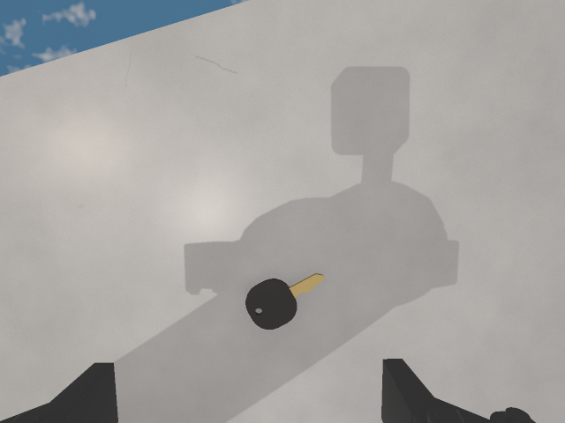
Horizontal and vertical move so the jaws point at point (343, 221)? right by 4.3 cm / up by 3.6 cm
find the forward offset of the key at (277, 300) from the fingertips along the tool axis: 8.7 cm
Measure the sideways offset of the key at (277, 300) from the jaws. right by 0.8 cm
